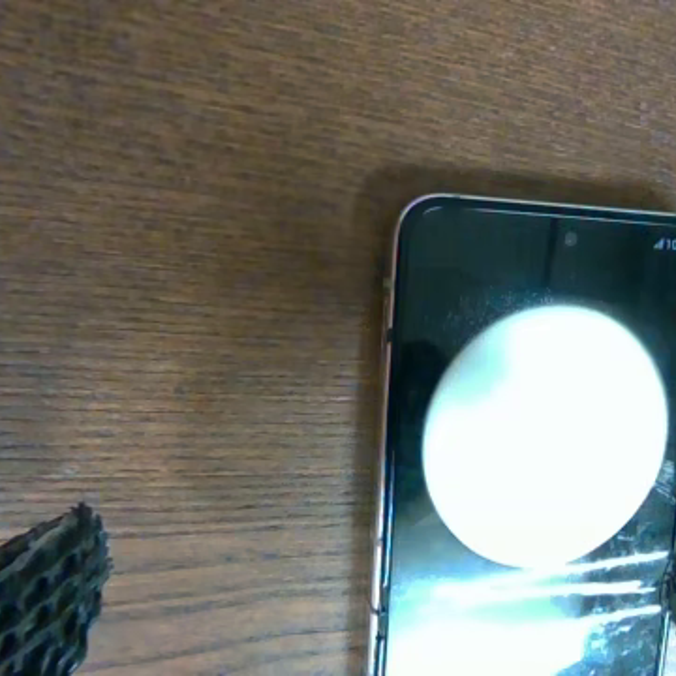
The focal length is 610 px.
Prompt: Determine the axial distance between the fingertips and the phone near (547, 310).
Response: 0.043 m

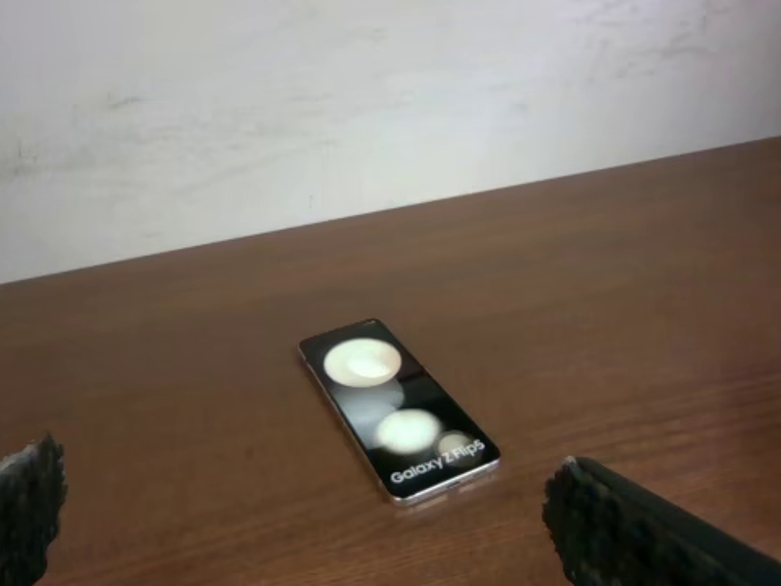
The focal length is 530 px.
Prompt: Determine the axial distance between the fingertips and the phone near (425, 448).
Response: 0.169 m

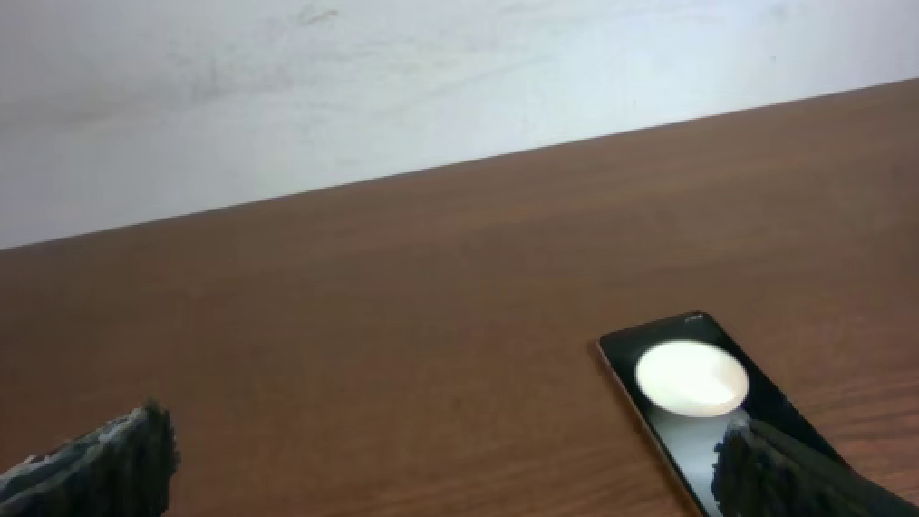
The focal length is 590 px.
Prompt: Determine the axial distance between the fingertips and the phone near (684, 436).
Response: 0.144 m

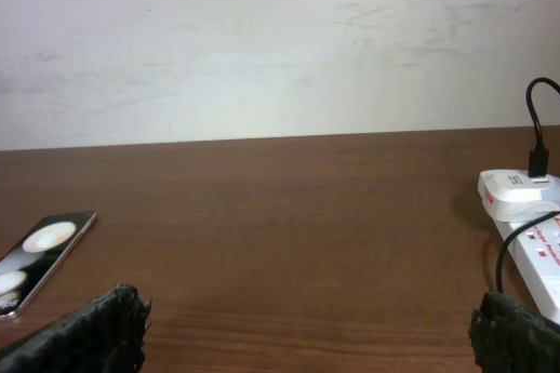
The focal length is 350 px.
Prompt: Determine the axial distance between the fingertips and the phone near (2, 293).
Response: 0.190 m

